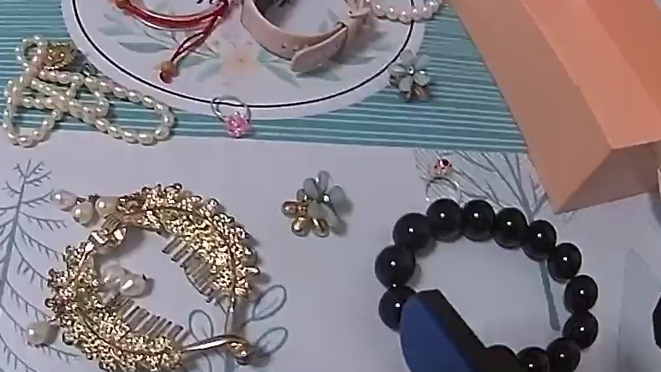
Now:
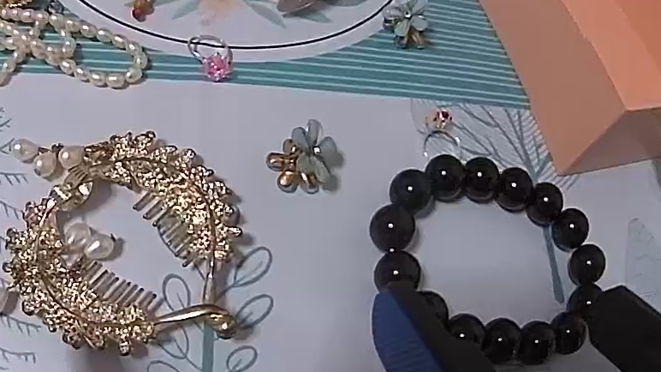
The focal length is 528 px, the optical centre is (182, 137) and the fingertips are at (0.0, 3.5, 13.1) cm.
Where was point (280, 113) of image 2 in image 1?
[294, 165]
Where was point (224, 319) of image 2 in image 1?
[244, 347]
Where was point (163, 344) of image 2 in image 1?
[188, 370]
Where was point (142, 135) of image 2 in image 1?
[170, 187]
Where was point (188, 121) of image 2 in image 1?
[211, 174]
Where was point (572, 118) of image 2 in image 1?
[565, 159]
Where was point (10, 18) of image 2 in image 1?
[48, 79]
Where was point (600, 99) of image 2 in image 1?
[589, 140]
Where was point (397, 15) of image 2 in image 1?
[401, 72]
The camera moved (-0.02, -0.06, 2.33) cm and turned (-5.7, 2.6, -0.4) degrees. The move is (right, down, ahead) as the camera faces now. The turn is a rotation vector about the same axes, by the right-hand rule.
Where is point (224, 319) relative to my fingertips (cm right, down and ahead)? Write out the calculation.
Same point in image 1: (244, 347)
Lens distortion: too large to triangulate
Estimated depth ≈ 15.6 cm
Right of the camera ≈ 1.3 cm
Down from the camera ≈ 5.6 cm
Offset = (right, down, depth) − fingertips = (1.3, 5.6, 15.6) − (0.0, 3.5, 13.1) = (1.3, 2.1, 2.5) cm
Between the fingers? no
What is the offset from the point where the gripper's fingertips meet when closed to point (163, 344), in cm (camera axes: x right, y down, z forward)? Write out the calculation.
Same point in image 1: (188, 370)
Lens distortion: too large to triangulate
Estimated depth ≈ 16.1 cm
Right of the camera ≈ -0.6 cm
Down from the camera ≈ 6.7 cm
Offset = (right, down, depth) − fingertips = (-0.6, 6.7, 16.1) − (0.0, 3.5, 13.1) = (-0.6, 3.2, 3.0) cm
Between the fingers? no
